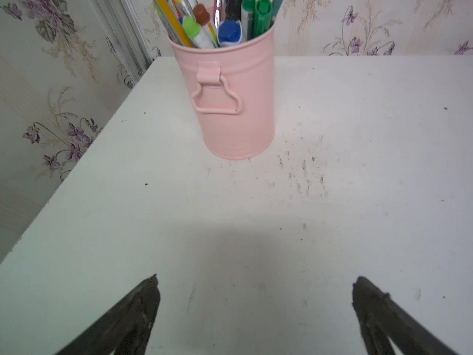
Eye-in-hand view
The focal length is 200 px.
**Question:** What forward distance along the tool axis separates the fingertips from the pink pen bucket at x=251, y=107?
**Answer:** 5.2 inches.

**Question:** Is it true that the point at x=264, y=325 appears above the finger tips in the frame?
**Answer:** No.

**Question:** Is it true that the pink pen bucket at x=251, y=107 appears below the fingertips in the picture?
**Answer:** No.

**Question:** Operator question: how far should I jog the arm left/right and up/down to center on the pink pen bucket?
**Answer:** 0.1 inches left, then 2.2 inches up.

